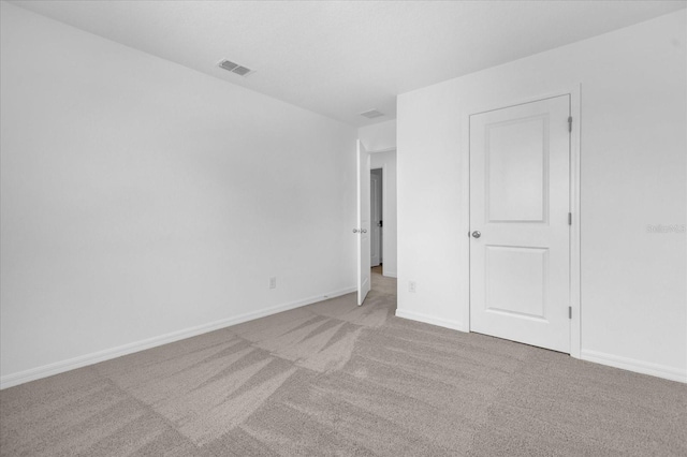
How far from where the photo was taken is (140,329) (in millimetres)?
2789

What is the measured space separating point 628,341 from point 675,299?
16.6 inches

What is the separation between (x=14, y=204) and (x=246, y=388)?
1998 millimetres

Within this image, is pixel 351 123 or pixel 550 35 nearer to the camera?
pixel 550 35

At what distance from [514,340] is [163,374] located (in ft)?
9.50

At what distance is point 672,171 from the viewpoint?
2.27 meters

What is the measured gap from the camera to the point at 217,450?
5.14 feet

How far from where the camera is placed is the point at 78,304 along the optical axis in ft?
8.12

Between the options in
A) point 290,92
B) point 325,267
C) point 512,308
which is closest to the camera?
point 512,308

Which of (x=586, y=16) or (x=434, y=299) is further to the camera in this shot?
(x=434, y=299)

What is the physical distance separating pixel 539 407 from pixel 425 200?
6.92 ft

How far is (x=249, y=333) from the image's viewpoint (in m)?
3.20

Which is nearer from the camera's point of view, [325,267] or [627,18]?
[627,18]

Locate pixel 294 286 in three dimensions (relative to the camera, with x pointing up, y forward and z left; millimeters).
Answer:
(-743, 4164, 621)

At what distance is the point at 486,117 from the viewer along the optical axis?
307 centimetres

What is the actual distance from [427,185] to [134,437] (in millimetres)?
3087

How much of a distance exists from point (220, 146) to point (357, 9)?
189 centimetres

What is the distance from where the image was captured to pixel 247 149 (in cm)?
362

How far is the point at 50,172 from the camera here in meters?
2.36

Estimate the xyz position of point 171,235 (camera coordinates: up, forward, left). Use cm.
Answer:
(-6, 299, 157)

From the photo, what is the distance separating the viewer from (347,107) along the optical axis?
167 inches

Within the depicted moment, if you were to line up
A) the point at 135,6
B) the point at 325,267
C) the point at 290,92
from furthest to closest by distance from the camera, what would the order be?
the point at 325,267
the point at 290,92
the point at 135,6

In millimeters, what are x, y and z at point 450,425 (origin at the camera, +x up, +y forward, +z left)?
(-1052, 1750, -570)
